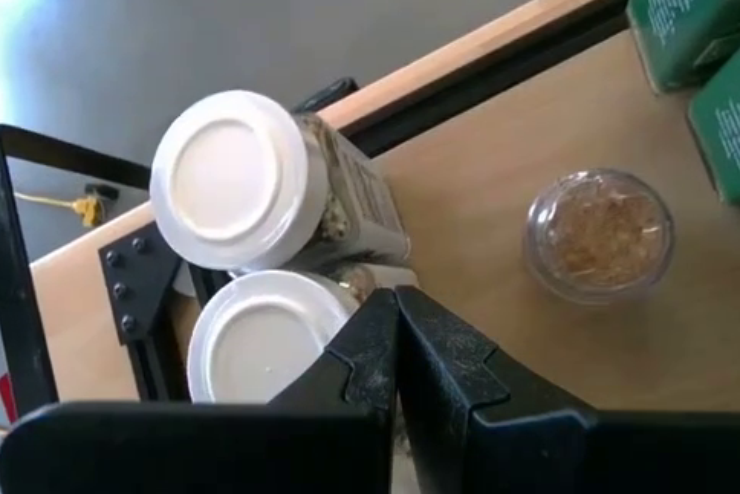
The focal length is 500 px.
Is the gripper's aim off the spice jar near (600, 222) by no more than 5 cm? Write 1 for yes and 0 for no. 0
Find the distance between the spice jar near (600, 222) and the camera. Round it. Around 13 cm.
